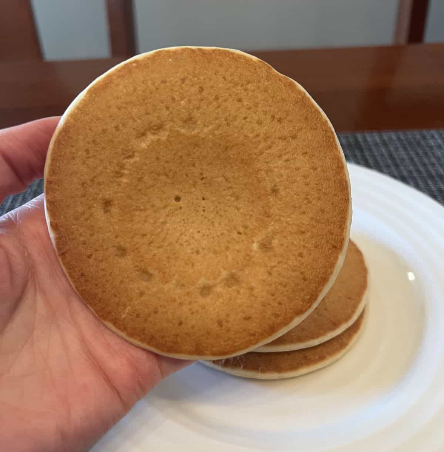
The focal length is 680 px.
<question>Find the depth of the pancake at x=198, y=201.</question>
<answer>I'd estimate 23.2 centimetres.</answer>
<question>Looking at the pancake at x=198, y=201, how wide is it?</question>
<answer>Around 10.3 centimetres, I'd say.</answer>
